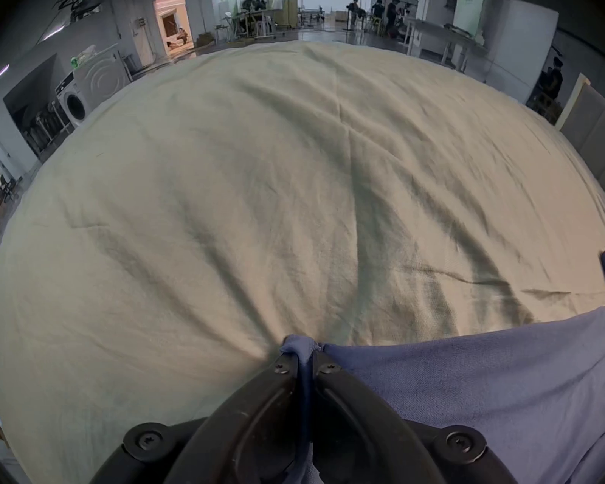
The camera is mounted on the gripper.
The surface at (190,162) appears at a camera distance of 13.9 cm.
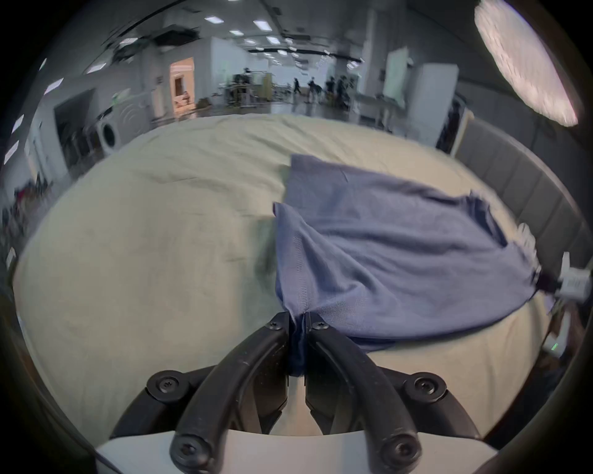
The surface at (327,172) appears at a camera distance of 26.4 cm.
